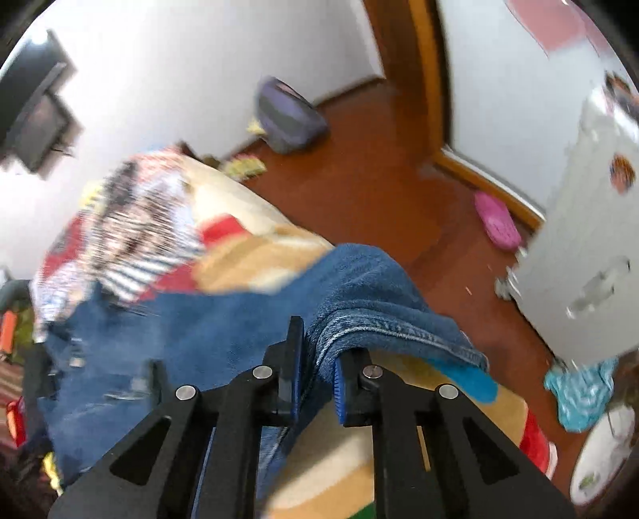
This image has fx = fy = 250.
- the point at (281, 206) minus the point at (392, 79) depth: -264 mm.
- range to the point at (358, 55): 1287 mm.
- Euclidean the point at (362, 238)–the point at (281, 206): 413 mm.
